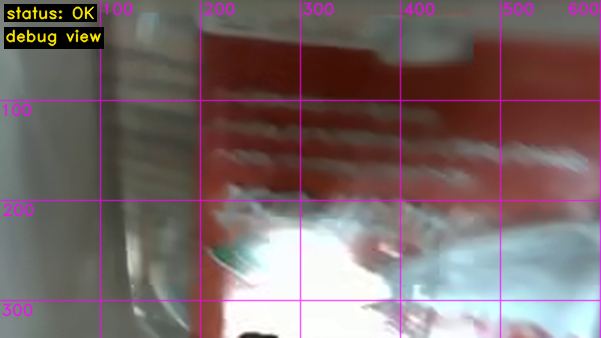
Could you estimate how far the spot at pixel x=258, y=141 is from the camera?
4.4 inches.
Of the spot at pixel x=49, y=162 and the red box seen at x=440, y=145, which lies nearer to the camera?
The red box seen at x=440, y=145.
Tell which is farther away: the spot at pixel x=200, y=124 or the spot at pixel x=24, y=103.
The spot at pixel x=24, y=103.
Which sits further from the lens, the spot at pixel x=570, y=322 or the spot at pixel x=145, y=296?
The spot at pixel x=145, y=296.
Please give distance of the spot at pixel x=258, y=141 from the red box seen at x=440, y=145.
1.1 inches.
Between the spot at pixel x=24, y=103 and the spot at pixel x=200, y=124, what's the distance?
2.2 inches.
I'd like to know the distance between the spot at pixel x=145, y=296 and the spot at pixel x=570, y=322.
4.0 inches.
